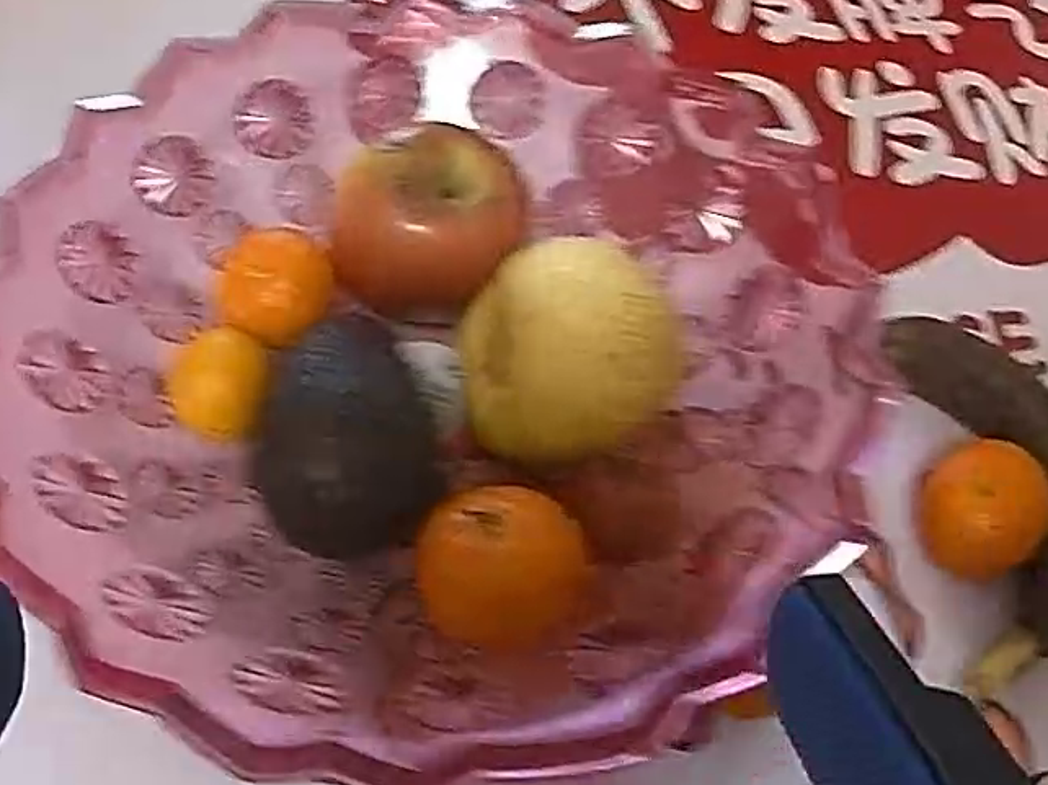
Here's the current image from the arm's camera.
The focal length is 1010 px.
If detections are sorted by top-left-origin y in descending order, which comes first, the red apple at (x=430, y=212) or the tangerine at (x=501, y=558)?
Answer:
the tangerine
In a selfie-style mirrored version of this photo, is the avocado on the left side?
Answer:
no
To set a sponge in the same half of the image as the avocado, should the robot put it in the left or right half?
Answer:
left
